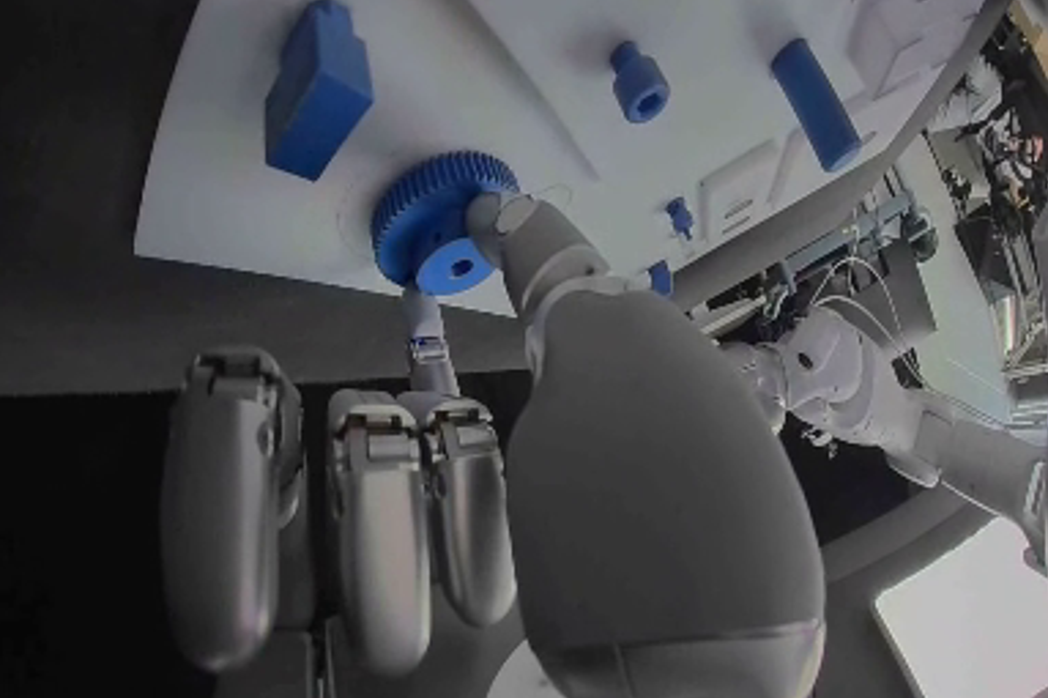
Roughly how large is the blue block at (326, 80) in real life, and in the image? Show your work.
Actual size ≈ 3.0 cm
Endpoints: (295, 175), (349, 11)
Apparent size = √((349 − 295)² + (175 − 11)²) = 173 px
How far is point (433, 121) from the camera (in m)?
0.100
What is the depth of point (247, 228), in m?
0.101
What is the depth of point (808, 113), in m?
0.089
